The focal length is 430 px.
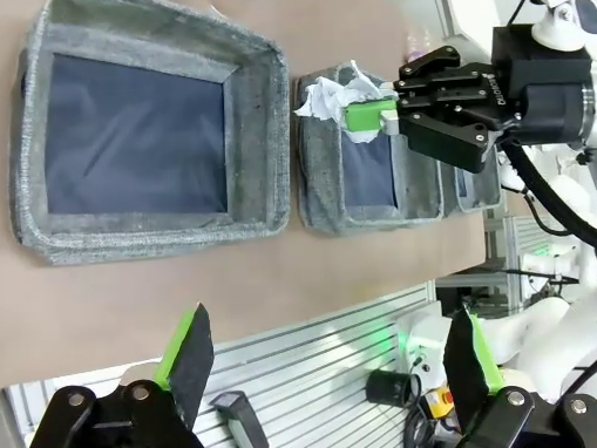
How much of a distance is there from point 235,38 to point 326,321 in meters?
0.58

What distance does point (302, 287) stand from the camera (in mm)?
582

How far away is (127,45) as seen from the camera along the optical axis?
0.39 meters

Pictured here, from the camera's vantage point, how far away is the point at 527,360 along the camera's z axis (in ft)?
2.52

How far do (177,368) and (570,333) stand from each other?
33.71 inches

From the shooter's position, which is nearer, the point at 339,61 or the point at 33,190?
the point at 33,190

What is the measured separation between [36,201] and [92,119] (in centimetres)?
10.3

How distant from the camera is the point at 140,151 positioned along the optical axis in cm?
41.5

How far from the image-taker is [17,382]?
0.31 meters

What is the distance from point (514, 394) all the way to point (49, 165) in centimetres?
38.9

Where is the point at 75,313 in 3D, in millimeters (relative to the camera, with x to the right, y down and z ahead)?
(-212, 86, 361)

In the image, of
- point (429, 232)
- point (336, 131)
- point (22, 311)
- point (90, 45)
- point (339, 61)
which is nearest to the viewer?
point (22, 311)

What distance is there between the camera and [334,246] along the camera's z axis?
25.06 inches

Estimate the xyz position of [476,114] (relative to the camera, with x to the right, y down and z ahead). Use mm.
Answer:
(123, -75, 269)

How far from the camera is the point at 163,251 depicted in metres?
0.42

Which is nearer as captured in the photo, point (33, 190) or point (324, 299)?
point (33, 190)

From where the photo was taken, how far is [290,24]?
599mm

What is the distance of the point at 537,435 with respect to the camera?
86mm

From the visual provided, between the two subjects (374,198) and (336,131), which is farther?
(374,198)

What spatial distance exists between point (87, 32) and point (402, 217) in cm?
58.5

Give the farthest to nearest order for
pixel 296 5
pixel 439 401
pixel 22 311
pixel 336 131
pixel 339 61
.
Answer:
pixel 439 401 > pixel 339 61 > pixel 296 5 > pixel 336 131 > pixel 22 311

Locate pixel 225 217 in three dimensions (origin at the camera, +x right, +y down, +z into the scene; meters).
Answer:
(-0.083, -0.007, 0.483)

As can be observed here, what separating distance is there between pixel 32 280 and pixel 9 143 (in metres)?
0.13
